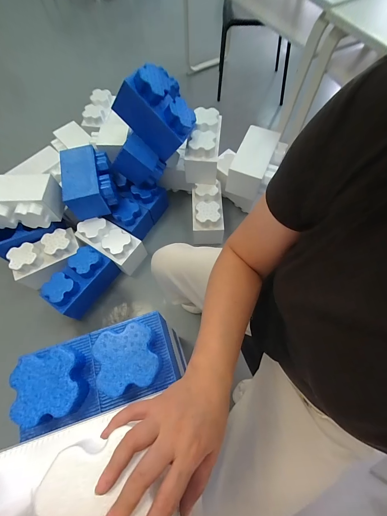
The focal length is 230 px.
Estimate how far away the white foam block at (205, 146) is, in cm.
111.2
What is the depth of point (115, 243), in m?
1.055
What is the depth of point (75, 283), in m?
0.968
